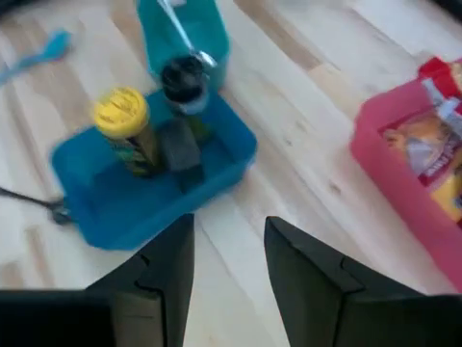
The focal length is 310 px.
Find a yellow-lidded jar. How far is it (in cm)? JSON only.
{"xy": [121, 107], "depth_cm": 27.9}
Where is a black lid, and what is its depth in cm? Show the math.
Pixel: (184, 76)
Edges: (178, 58), (189, 100)
Apparent size = √((189 − 178)² + (100 − 58)²) = 43 px
Actual size ≈ 4.3 cm
Distance = focal length × actual size ÷ apparent size = 310 × 4.3 ÷ 43 = 31.0 cm
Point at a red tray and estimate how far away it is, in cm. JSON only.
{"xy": [455, 242], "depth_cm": 26.1}
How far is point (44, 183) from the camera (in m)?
0.383
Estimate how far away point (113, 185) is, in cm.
36.9
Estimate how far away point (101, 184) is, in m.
0.371
